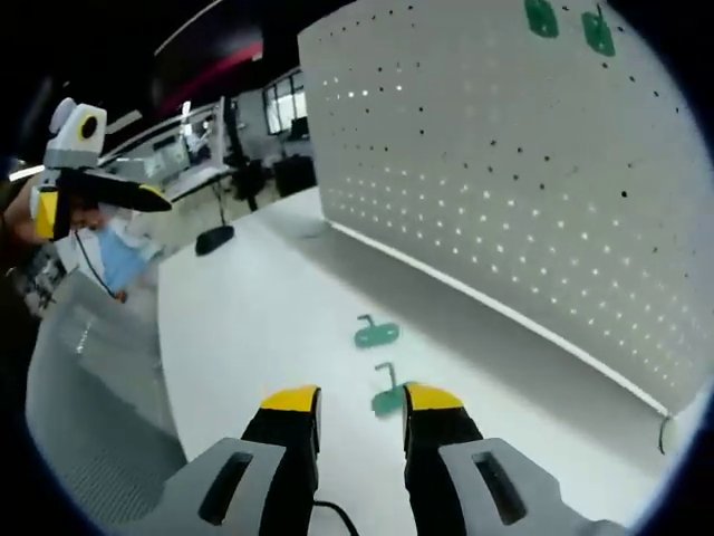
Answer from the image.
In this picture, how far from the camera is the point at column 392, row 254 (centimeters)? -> The point at column 392, row 254 sits 34.5 centimeters from the camera.
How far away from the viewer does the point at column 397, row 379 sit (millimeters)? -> The camera sees the point at column 397, row 379 at a depth of 198 millimeters.
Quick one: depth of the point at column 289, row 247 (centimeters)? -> The point at column 289, row 247 sits 39.1 centimeters from the camera.
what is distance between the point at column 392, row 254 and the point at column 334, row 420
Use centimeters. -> Taking depth into account, the point at column 392, row 254 and the point at column 334, row 420 are 24.2 centimeters apart.
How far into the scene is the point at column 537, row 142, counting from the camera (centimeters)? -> Looking through the camera, the point at column 537, row 142 is about 12.9 centimeters away.
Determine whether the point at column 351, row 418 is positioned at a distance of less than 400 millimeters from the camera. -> Yes
